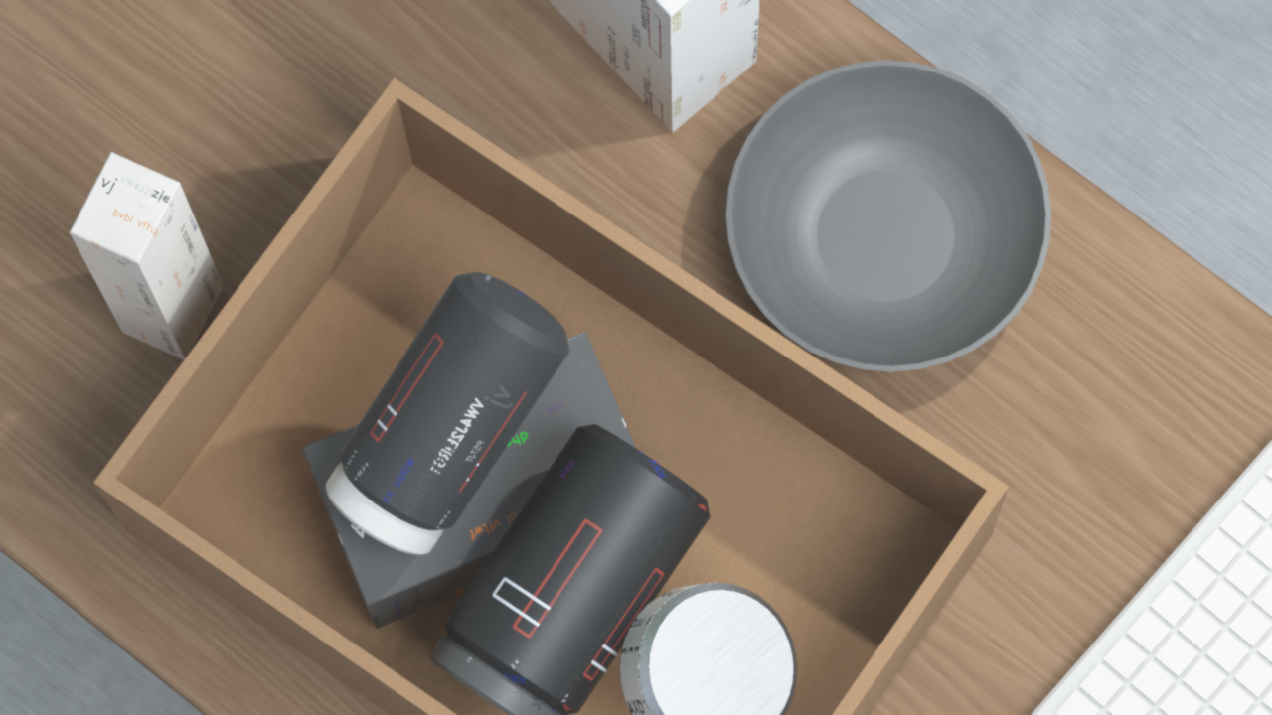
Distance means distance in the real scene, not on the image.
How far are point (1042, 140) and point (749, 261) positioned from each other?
3.244 ft

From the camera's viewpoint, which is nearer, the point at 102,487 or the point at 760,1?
the point at 102,487

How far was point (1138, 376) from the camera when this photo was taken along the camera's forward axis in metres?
2.20

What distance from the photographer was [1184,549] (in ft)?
7.08

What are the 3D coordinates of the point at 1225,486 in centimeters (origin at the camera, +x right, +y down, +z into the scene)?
(31.4, 6.8, 218.0)

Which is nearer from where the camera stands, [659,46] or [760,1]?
[659,46]

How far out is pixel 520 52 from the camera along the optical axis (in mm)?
2246

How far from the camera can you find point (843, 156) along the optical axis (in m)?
2.22

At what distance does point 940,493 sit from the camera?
212.7 centimetres

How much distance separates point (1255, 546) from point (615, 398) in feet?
1.14

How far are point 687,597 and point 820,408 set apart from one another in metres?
0.15

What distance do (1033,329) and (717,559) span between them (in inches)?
8.34

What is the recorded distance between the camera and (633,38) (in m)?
2.15

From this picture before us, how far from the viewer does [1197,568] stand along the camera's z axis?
2152mm

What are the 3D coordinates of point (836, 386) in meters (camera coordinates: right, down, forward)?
(0.101, 0.015, 2.073)

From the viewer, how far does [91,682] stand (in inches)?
119.51
